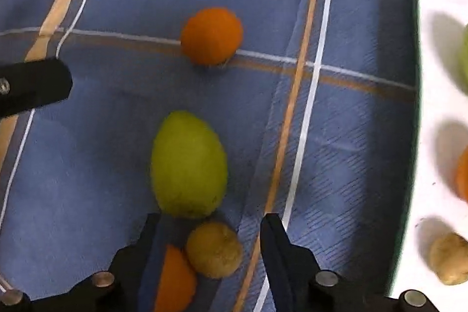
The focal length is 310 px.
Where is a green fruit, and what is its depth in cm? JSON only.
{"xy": [188, 155], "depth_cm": 13.2}
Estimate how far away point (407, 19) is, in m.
0.15
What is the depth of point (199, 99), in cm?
17.5
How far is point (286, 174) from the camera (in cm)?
14.8
